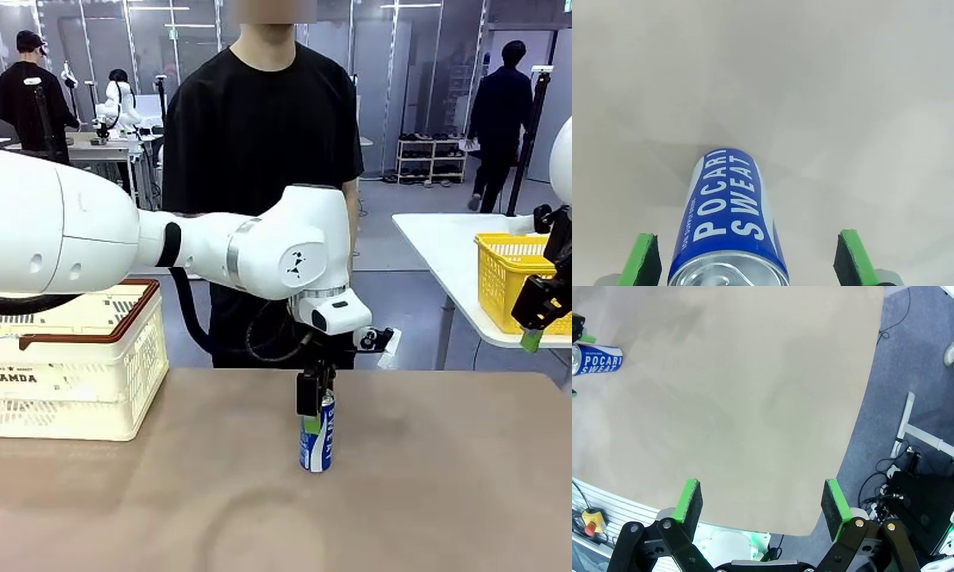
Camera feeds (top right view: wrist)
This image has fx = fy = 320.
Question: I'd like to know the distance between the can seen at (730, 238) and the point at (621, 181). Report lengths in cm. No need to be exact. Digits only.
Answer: 15

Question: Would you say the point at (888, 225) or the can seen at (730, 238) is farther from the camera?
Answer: point at (888, 225)

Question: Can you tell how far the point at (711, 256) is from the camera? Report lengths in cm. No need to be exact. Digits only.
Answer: 11

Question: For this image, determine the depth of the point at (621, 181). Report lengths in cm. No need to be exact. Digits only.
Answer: 23

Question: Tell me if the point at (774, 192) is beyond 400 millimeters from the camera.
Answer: no

